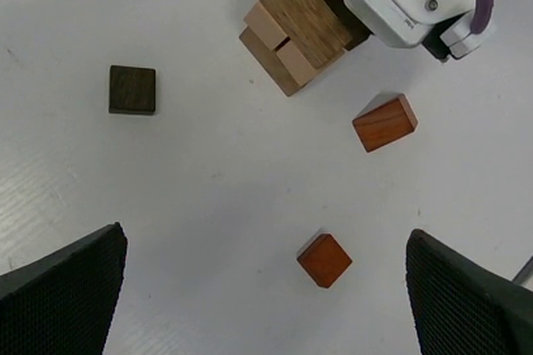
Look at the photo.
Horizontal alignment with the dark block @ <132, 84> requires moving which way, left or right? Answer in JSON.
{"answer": "left"}
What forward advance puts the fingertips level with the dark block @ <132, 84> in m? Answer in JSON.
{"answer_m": 0.182}
